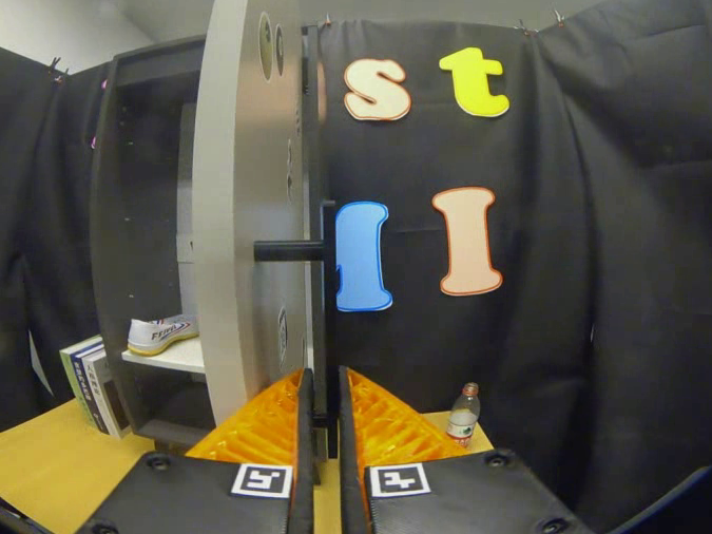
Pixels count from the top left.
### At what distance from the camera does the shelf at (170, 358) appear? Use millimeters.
492

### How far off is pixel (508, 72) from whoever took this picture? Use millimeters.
729

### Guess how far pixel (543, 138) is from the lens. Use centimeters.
72.8

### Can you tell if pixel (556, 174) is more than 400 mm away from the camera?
yes

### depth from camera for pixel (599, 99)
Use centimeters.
62.4

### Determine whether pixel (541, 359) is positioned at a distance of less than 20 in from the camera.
no

